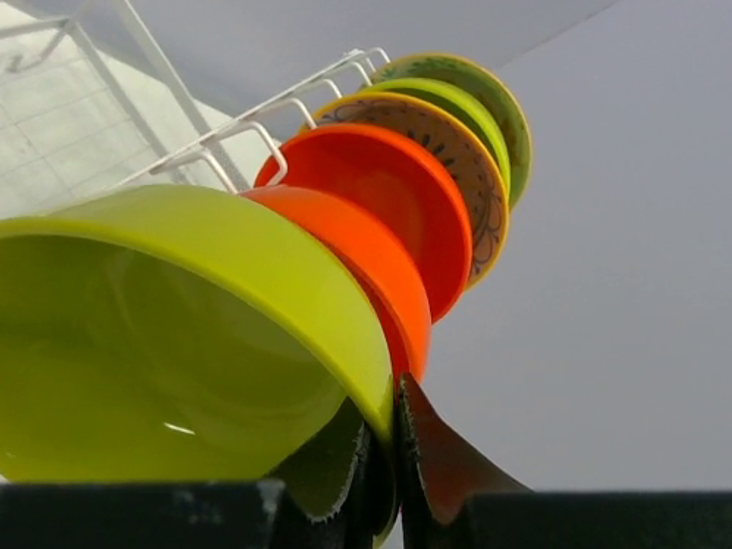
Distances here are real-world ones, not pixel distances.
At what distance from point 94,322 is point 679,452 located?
0.47 meters

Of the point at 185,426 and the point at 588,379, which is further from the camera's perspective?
the point at 588,379

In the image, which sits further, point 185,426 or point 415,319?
point 415,319

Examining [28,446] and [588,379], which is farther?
[588,379]

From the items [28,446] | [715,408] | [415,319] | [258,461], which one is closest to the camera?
[28,446]

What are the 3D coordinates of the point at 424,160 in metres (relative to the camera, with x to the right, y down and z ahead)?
(0.027, -0.052, 0.267)

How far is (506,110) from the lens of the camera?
33.6 cm

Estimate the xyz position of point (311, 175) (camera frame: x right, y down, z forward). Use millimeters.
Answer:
(-27, -49, 294)

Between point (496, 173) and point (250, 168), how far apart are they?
1.333 ft

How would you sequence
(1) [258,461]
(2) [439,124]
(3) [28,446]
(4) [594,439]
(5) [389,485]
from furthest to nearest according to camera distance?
1. (4) [594,439]
2. (2) [439,124]
3. (1) [258,461]
4. (3) [28,446]
5. (5) [389,485]

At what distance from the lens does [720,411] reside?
1.484 ft

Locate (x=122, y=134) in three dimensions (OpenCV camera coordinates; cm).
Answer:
(-21.3, -12.3, 52.0)

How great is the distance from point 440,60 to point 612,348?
12.61 inches

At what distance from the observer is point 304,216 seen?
200 mm

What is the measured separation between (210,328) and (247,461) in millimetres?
41

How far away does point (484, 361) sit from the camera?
0.59 meters

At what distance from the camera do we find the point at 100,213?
108 mm

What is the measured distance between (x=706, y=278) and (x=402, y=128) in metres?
0.34

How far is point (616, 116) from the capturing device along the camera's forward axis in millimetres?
564

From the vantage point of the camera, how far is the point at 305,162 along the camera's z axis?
0.29 m

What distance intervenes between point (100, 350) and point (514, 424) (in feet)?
1.54

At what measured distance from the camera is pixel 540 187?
1.965 ft

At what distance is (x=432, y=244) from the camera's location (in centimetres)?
28.1
